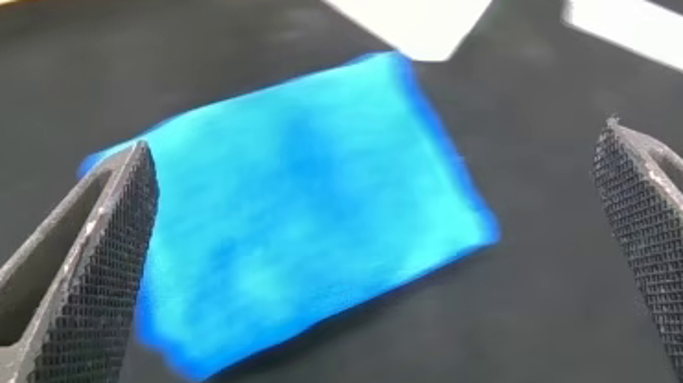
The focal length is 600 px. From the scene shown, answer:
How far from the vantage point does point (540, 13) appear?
40.2 centimetres

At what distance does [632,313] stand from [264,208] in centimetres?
22.0

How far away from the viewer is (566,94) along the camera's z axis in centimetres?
38.4

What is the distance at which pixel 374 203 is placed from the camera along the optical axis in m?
0.292

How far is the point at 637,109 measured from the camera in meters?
0.394

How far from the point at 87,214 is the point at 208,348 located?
0.172m

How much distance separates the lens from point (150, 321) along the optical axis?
11.13 inches

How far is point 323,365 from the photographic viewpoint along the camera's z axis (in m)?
0.294

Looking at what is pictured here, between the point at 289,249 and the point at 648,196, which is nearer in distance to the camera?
the point at 648,196

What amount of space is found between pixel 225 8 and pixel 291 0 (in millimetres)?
41

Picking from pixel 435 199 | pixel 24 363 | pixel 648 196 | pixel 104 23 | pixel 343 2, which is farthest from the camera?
pixel 343 2

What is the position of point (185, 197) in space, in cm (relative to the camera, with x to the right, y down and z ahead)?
(-7.2, 0.3, 27.0)

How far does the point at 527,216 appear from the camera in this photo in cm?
34.7

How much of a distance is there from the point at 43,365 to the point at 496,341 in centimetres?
27.5

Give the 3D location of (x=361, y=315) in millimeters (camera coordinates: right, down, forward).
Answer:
(10, 63, 307)

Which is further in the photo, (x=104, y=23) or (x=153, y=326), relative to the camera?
(x=104, y=23)

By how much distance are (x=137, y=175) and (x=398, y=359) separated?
0.720 feet

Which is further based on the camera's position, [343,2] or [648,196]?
[343,2]

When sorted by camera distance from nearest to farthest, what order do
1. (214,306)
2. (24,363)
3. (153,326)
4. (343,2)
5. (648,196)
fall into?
(24,363)
(648,196)
(214,306)
(153,326)
(343,2)

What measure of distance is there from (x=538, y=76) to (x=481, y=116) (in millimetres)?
55

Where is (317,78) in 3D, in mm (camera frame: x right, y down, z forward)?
(-12, -57, 299)

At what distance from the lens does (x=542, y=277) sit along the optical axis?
1.102ft

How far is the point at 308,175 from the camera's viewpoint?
0.286 meters
